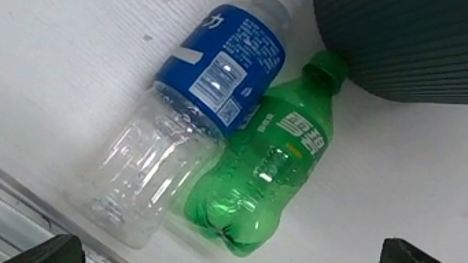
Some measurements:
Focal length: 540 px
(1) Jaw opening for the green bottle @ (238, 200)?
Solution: The green bottle @ (238, 200): about 5.3 cm.
